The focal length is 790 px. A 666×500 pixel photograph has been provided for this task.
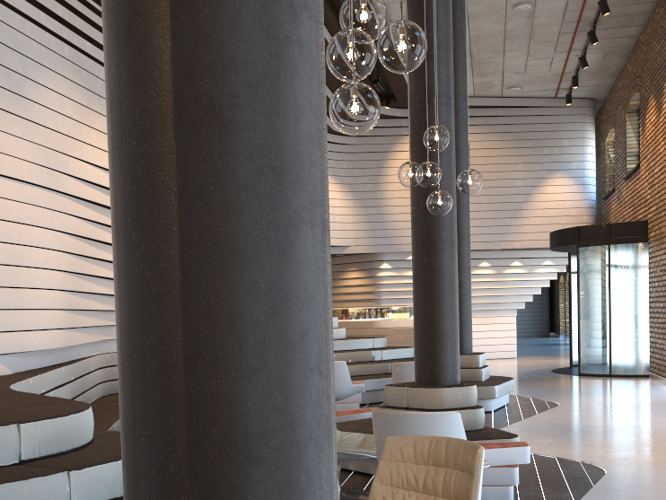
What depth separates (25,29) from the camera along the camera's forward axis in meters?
7.01

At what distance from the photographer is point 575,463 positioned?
6.55 meters

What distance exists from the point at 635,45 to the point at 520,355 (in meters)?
9.06

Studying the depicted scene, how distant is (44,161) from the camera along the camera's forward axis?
710cm

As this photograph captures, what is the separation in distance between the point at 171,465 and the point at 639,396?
1116 centimetres

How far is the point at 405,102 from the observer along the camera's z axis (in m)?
18.3

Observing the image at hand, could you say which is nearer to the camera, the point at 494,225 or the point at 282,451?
the point at 282,451

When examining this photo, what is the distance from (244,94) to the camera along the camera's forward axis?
1235 mm

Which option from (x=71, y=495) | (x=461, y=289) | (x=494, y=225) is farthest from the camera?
(x=494, y=225)

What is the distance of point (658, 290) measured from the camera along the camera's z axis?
13310 mm

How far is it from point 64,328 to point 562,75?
513 inches

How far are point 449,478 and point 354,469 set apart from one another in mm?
3152

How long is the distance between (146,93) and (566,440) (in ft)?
23.8

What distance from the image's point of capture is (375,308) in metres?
19.9

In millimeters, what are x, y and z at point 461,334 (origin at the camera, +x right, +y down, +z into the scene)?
(1748, 1145, 10728)

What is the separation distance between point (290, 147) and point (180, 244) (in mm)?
231

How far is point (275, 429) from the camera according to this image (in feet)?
3.96

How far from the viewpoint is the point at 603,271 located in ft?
47.6

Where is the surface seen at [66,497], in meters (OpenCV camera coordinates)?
(-1.07, 0.99, 3.06)

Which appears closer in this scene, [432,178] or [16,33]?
[432,178]

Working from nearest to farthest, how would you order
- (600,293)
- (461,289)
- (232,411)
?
(232,411) → (461,289) → (600,293)

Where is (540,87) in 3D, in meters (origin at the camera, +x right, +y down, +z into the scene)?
(4.58, -3.54, 18.20)

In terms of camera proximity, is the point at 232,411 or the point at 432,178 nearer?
the point at 232,411
